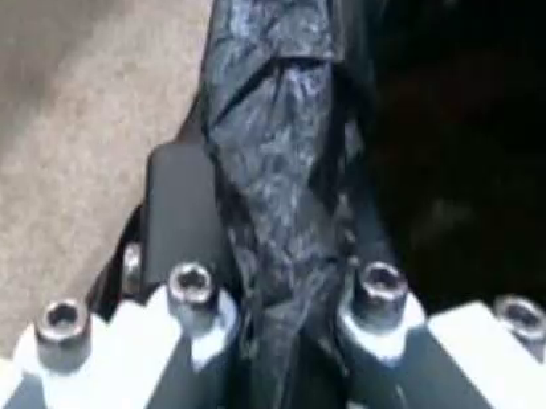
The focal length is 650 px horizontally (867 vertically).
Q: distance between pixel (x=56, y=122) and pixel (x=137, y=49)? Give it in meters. 0.142 m
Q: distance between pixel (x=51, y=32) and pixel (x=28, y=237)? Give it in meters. 0.264 m
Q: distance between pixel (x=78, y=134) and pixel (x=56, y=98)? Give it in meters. 0.054 m
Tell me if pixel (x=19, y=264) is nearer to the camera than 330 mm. no
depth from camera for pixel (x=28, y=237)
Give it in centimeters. 56.6 cm
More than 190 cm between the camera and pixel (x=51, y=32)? no
